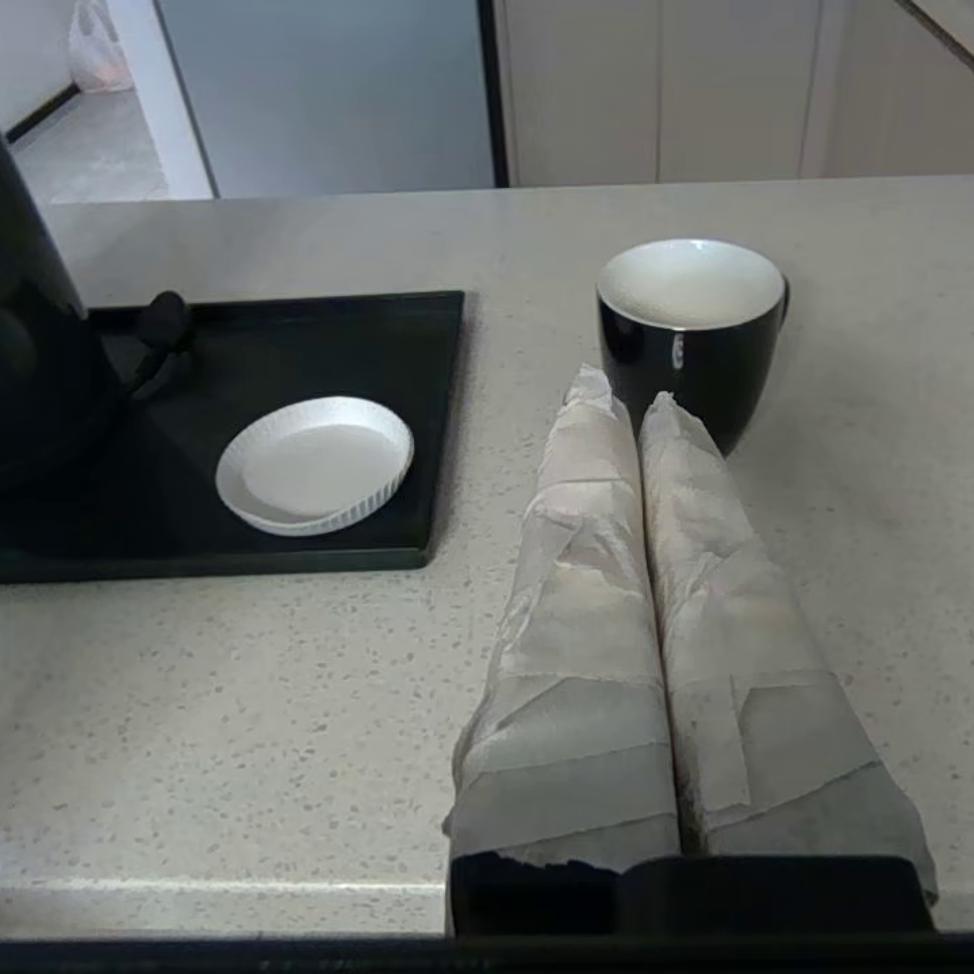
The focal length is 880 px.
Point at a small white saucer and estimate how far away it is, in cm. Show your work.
Position in the image: (313, 464)
Endpoints: (225, 503), (407, 430)
Size in the image = √((407 - 225)² + (503 - 430)²) = 196 px
True size ≈ 9.6 cm
Depth = focal length × true size / size in the image = 880 × 9.6 / 196 = 43.1 cm
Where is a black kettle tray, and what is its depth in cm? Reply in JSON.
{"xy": [126, 518], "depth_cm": 42.2}
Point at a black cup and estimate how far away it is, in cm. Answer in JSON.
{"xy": [691, 292], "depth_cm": 43.3}
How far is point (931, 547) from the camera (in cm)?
40.6
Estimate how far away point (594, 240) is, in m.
0.615
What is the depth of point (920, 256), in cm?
58.7
